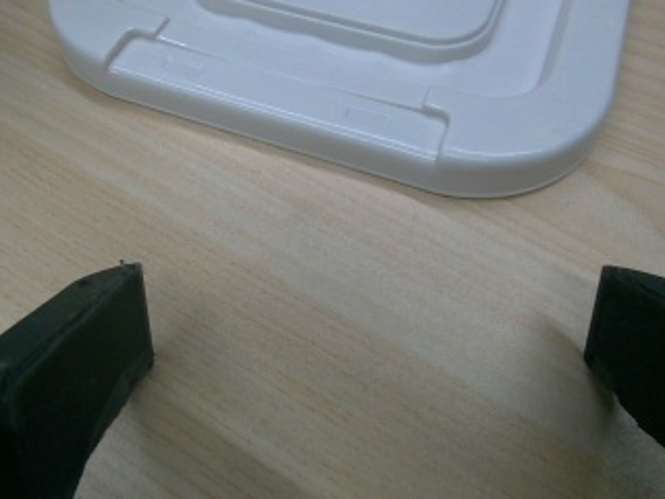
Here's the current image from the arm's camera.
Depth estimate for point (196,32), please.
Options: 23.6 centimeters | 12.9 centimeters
12.9 centimeters
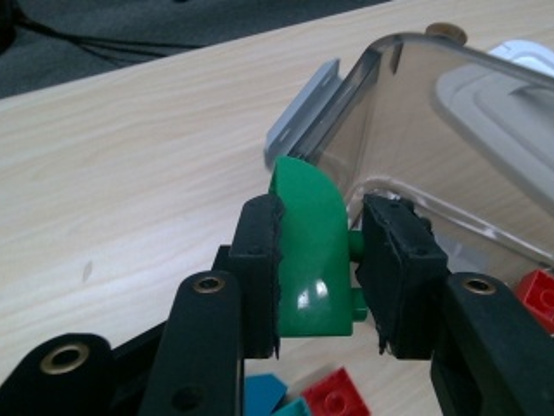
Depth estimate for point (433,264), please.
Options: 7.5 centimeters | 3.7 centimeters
7.5 centimeters
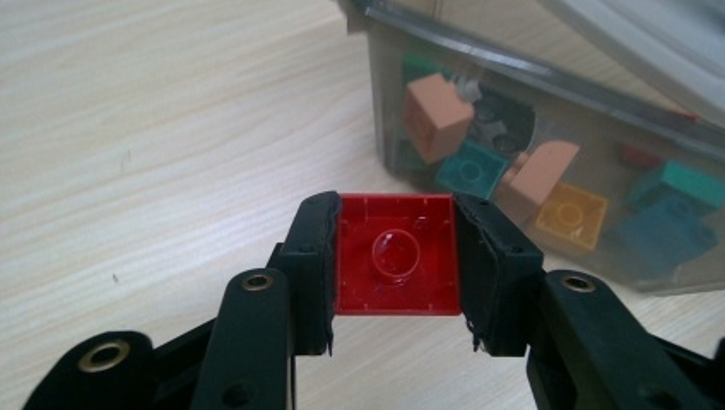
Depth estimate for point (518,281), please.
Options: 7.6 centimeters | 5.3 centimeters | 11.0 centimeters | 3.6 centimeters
7.6 centimeters
